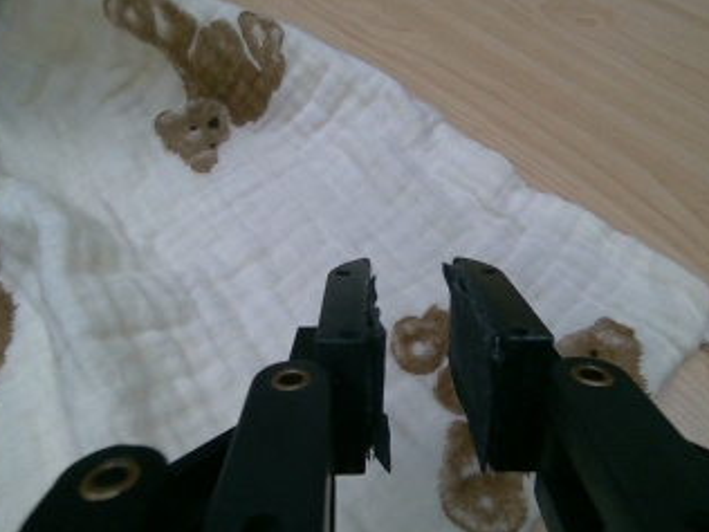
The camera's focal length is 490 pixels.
**Question:** I need to know which of the surface at [34, 420] and the cloth at [234, 221] is farther from the camera.
**Answer:** cloth at [234, 221]

**Question:** I need to know which of the surface at [375, 252] and the surface at [81, 176] is farther from the camera.
**Answer:** surface at [81, 176]

**Question:** I need to know which of the surface at [30, 420] and the surface at [93, 162] is farther from the camera.
**Answer:** surface at [93, 162]

**Question:** I need to know which of the surface at [528, 340] and the surface at [39, 389] is farther from the camera.
**Answer:** surface at [39, 389]

**Question:** Estimate the real-world distance between the surface at [39, 389] and the cloth at [234, 221]. Measure in inches. Digits only.
**Answer:** 3.2

**Question:** How far apart are the surface at [30, 420] and the surface at [93, 162] in real space, point to point? Measure in inches. Digits only.
**Answer:** 4.1

